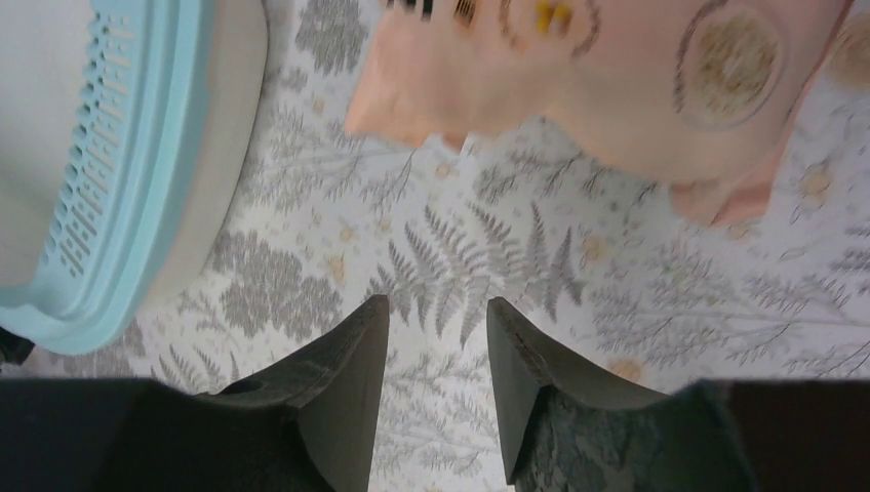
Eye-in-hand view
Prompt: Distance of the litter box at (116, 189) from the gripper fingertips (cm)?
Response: Roughly 21.4 cm

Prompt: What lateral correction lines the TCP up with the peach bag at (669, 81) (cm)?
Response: Right: 9.0 cm

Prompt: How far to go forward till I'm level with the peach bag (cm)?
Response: Roughly 7.9 cm

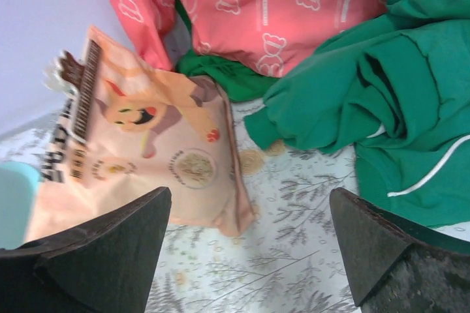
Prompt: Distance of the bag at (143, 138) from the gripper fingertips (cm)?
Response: Roughly 19.0 cm

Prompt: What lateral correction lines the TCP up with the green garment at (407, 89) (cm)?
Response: Right: 14.1 cm

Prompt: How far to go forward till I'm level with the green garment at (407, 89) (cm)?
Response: Roughly 12.9 cm

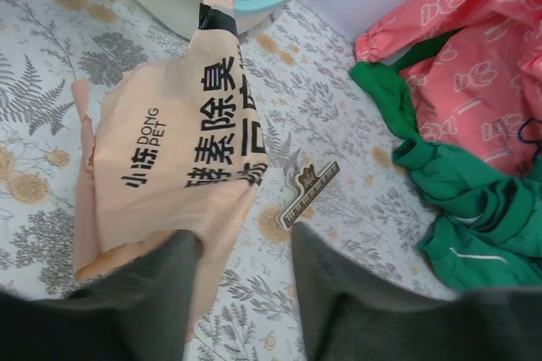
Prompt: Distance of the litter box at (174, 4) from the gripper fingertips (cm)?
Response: Roughly 37.8 cm

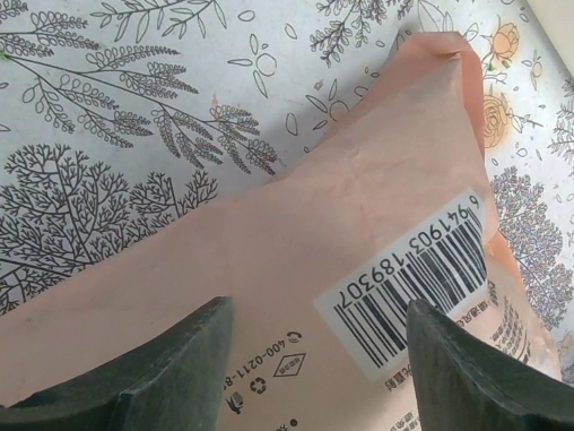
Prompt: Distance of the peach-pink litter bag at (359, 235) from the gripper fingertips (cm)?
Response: Roughly 2.8 cm

